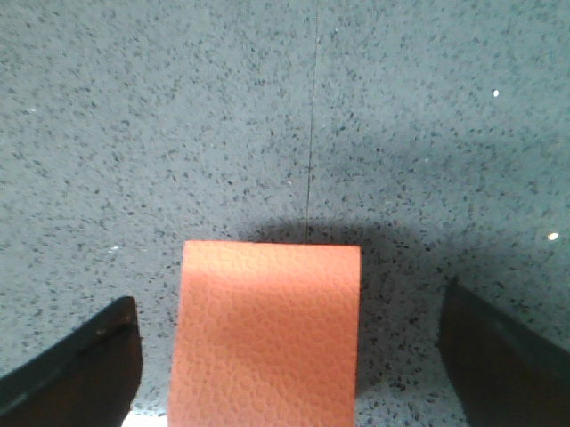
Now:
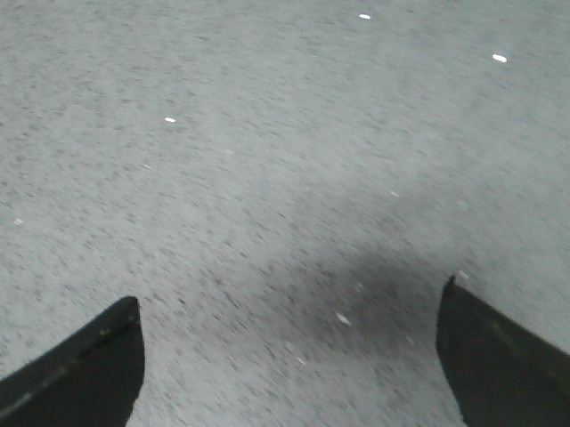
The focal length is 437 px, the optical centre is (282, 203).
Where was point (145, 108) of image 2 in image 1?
[290, 94]
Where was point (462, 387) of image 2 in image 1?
on the gripper
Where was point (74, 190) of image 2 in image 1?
[189, 211]
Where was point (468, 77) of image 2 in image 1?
out of view
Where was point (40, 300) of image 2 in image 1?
hidden
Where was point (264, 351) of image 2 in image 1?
out of view
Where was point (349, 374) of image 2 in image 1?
out of view
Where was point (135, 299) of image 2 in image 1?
on the gripper
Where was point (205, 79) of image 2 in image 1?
[379, 52]
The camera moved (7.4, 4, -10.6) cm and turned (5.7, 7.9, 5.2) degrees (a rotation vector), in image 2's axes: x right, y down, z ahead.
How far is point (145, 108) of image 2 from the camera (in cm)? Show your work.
Same point in image 1: (290, 94)
Lens distortion: small
With the camera's turn undone = (290, 94) rotated by (-5.7, -7.9, -5.2) degrees = (222, 141)
Disparity in x = 222 − 145 = 77 px
Pixels from centre = 222 − 282 = -60 px
Depth = (focal length × move right − pixels from centre × move ahead) ÷ disparity = (437 × 7.4 − (-60) × (-10.6)) ÷ 77 = (3233.8 − 636) ÷ 77 = 2597.8 ÷ 77 = 33.7 cm
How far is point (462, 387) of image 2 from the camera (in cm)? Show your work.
Same point in image 1: it moves with the camera, so can't triangulate
Depth ≈ 10.2 cm
